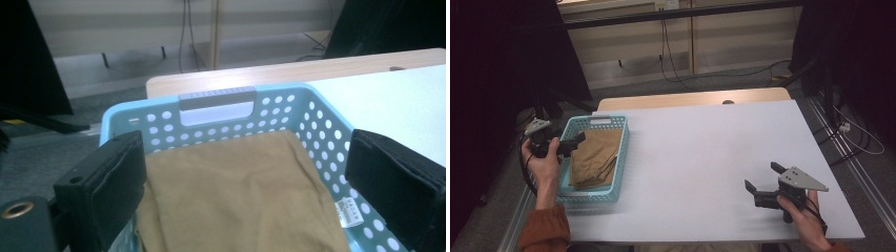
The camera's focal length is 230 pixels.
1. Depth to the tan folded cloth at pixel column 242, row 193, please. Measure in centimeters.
21.5 cm
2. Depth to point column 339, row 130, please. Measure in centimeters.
21.5 cm
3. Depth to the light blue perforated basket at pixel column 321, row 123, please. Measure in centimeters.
23.7 cm
